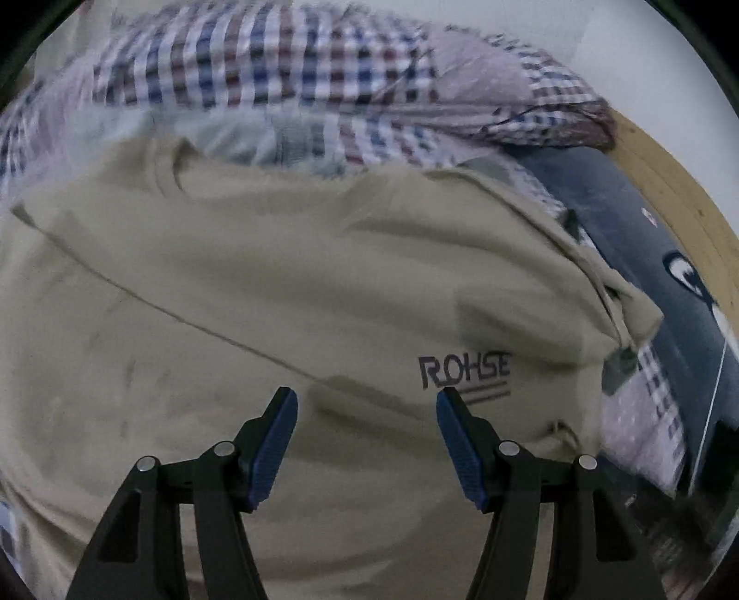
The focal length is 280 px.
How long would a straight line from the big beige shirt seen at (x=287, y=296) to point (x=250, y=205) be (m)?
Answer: 0.068 meters
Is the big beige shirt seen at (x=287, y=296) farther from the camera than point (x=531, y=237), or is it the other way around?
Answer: point (x=531, y=237)
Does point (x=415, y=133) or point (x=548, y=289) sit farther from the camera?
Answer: point (x=415, y=133)
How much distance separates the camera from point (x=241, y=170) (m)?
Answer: 0.180 meters
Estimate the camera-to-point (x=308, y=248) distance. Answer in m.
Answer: 0.153 meters
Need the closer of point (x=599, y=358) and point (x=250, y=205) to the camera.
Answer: point (x=250, y=205)
